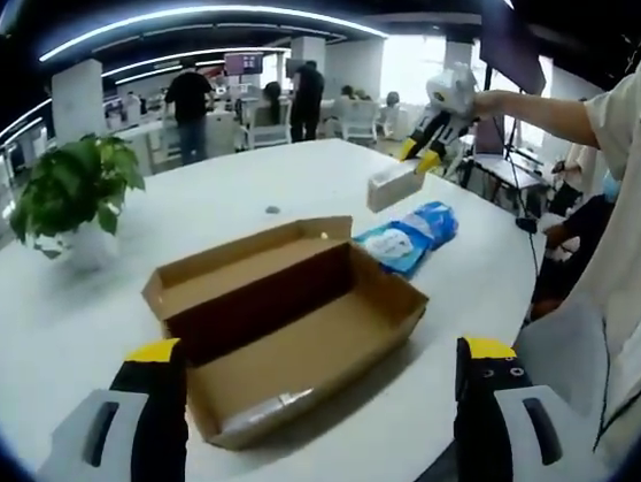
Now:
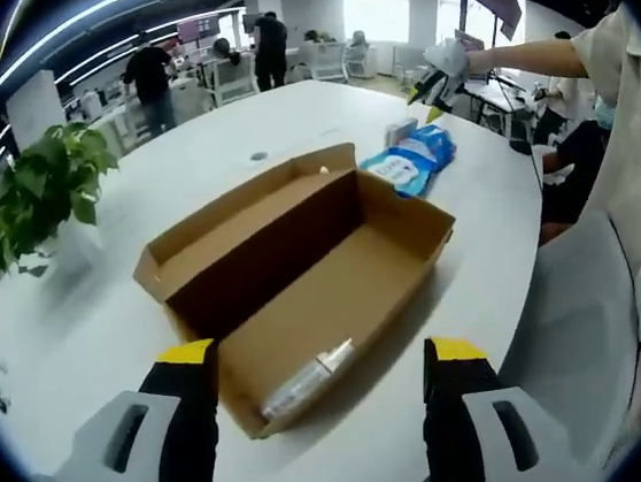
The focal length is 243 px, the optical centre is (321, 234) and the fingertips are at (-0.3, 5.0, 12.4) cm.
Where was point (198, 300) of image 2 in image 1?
[193, 327]
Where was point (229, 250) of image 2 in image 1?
[229, 290]
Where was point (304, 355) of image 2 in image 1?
[269, 392]
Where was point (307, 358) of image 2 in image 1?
[271, 395]
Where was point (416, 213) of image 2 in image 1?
[395, 289]
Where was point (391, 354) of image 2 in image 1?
[353, 403]
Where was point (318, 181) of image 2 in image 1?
[316, 246]
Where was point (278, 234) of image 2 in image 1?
[274, 285]
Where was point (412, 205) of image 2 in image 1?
[393, 282]
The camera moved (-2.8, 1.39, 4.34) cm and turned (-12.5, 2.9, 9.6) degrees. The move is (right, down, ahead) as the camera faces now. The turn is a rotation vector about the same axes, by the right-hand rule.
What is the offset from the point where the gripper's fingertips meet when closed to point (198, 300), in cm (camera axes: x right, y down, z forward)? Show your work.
Match in image 1: (193, 327)
Lens distortion: too large to triangulate
Depth: about 22.5 cm
Right of the camera: about -12.9 cm
Down from the camera: about 6.9 cm
Offset = (right, down, depth) - fingertips = (-12.9, 6.9, 22.5) - (-0.3, 5.0, 12.4) = (-12.6, 1.9, 10.1) cm
Would the fingertips close on that exact spot? no
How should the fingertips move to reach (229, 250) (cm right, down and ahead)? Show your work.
Match in image 1: (229, 290)
Lens distortion: small
With the camera's turn undone = (229, 290) rotated by (12.5, -2.9, -9.6) degrees = (224, 252)
Shift in x = 224 - 229 = -5 px, too small to triangulate
Depth: about 23.8 cm
Right of the camera: about -9.5 cm
Down from the camera: about 1.6 cm
Offset = (right, down, depth) - fingertips = (-9.5, 1.6, 23.8) - (-0.3, 5.0, 12.4) = (-9.2, -3.4, 11.4) cm
Would the fingertips close on that exact spot? no
